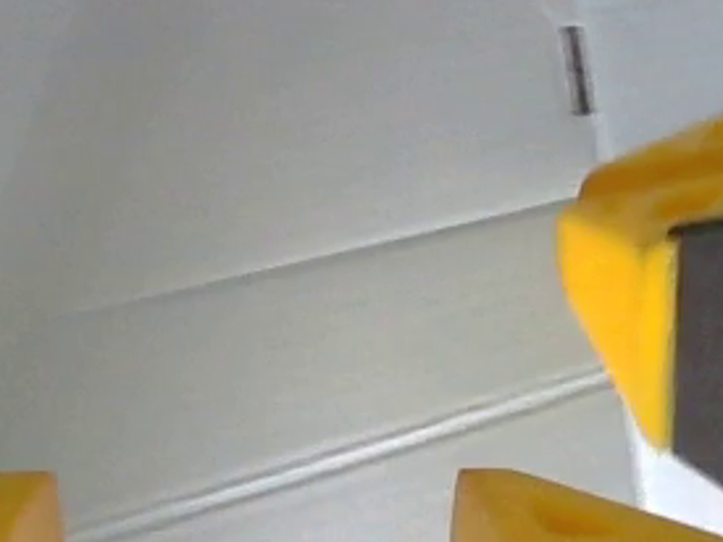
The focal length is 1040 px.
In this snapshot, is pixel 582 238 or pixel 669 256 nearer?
pixel 669 256

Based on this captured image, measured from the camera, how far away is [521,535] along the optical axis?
80 millimetres

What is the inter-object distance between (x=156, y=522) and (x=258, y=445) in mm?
24

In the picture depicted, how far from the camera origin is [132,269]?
192 millimetres

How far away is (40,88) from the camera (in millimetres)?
182

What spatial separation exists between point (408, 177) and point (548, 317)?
0.046 m

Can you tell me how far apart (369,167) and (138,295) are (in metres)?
0.055

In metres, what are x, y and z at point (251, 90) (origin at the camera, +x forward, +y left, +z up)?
(0.201, 0.022, 0.036)

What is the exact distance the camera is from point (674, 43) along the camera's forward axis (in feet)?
0.813

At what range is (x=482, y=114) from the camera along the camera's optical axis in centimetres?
22.5

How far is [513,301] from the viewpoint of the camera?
9.10 inches

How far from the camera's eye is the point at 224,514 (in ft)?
0.669

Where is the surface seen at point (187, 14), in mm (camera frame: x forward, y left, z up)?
(194, 34, 50)

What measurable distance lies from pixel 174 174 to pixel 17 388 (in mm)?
49

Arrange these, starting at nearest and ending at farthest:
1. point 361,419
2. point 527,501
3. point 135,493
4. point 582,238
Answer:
point 527,501 → point 582,238 → point 135,493 → point 361,419

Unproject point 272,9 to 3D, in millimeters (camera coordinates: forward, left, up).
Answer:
(202, 18, 52)

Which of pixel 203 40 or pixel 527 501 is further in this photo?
pixel 203 40

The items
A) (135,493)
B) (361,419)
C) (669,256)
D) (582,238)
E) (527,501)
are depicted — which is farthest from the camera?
(361,419)

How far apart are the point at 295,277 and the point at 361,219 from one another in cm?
1.9

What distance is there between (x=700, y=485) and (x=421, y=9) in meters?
0.128

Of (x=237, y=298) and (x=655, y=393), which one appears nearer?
(x=655, y=393)

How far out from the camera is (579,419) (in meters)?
0.240

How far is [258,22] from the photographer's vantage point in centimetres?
20.1
